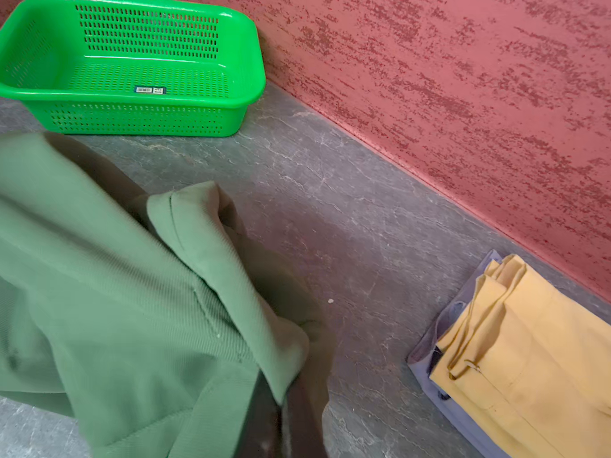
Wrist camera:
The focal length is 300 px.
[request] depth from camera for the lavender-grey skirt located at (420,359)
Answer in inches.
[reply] 15.2 inches
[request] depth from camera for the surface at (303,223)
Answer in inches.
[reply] 17.8 inches
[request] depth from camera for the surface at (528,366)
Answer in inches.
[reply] 13.8 inches
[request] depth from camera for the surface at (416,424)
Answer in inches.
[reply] 14.1 inches
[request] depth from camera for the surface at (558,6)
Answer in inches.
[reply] 13.8 inches
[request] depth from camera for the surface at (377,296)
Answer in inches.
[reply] 16.7 inches
